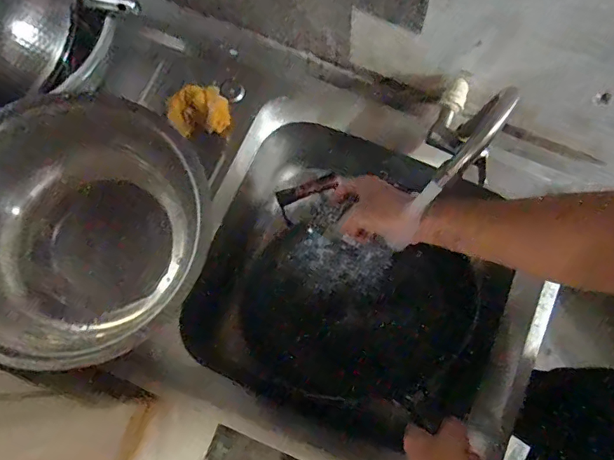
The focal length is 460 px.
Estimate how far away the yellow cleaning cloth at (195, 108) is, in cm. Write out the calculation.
Opposite edges: (165, 111), (230, 111)
True size ≈ 9.5 cm
Size in the image = 230 − 165 = 65 px
Distance from the camera = focal length × true size / size in the image = 460 × 9.5 / 65 = 67.2 cm
